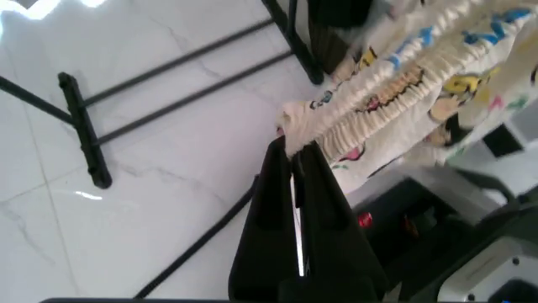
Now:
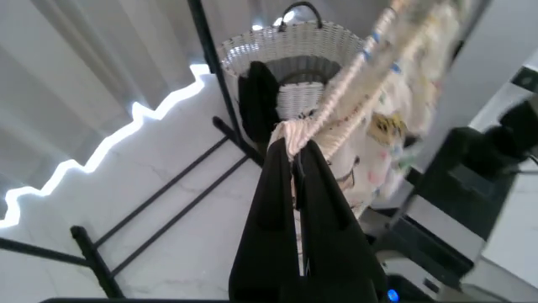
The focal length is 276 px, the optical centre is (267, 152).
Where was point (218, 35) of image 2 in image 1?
out of view
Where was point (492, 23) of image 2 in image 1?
out of view
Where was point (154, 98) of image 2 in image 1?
out of view
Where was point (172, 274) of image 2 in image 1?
[167, 163]
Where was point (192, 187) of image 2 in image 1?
[214, 69]
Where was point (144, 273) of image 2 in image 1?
[135, 151]
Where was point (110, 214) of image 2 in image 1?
[109, 72]
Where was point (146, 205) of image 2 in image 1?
[154, 74]
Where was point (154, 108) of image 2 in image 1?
out of view
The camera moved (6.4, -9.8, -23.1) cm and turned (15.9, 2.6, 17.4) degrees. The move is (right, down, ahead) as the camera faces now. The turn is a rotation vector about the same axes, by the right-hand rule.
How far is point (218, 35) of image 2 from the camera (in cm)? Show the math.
Match in image 1: out of view, so can't triangulate
Depth ≈ 140.8 cm
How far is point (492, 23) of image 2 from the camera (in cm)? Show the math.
Match in image 1: out of view, so can't triangulate
Depth ≈ 56.0 cm
